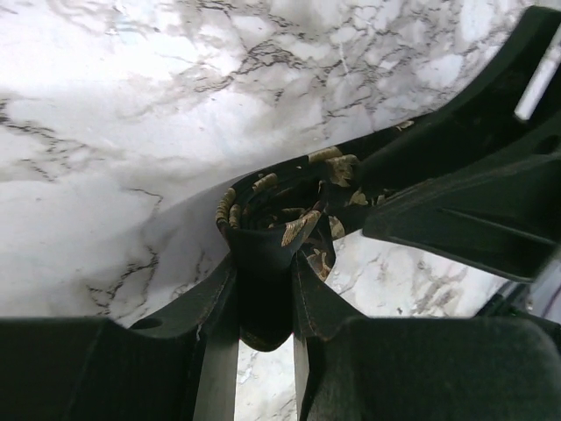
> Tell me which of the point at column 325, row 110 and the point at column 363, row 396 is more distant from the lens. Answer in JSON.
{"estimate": "point at column 325, row 110"}
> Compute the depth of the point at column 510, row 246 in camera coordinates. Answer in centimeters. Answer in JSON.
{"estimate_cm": 16.2}
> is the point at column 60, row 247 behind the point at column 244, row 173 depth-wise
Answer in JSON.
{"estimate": false}
